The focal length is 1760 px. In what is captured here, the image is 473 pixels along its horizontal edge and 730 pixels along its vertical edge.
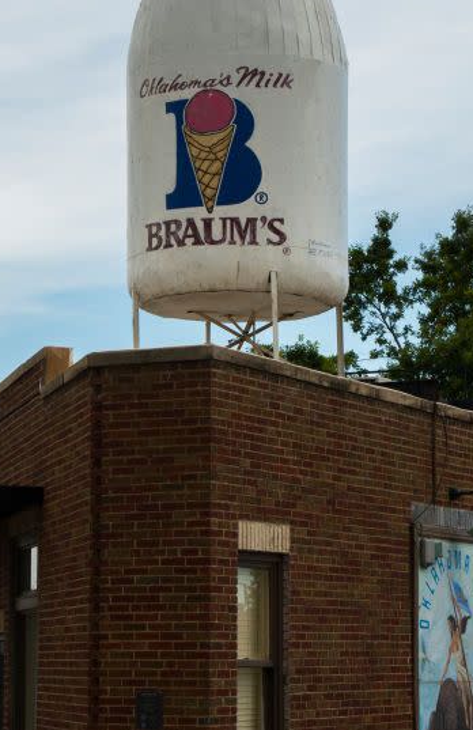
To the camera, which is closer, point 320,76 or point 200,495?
point 200,495

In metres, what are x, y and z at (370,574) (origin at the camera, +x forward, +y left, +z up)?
(16.84, -1.27, -1.99)

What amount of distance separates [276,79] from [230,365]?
3.95 metres

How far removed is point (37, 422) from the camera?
17.3 meters

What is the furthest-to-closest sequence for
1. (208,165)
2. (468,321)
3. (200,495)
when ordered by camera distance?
1. (468,321)
2. (208,165)
3. (200,495)

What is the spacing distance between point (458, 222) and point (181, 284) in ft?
84.1

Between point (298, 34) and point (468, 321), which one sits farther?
point (468, 321)

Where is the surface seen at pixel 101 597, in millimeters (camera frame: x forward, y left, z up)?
(14763, 1118, -1923)

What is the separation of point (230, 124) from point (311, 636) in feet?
16.8

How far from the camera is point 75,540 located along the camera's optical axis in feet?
50.5

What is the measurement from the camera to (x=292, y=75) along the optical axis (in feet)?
57.9

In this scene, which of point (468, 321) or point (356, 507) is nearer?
point (356, 507)

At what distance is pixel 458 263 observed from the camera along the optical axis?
41746 millimetres

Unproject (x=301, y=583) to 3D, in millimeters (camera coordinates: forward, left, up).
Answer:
(15698, -573, -1935)

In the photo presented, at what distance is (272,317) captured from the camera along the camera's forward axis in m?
17.6

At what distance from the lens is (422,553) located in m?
17.7

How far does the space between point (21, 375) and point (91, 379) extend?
3858mm

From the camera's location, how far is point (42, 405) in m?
17.0

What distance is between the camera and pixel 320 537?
632 inches

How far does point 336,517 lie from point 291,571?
3.21 ft

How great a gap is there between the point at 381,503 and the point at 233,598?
2921mm

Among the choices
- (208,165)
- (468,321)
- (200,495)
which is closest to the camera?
(200,495)

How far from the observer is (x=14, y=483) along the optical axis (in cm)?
1839
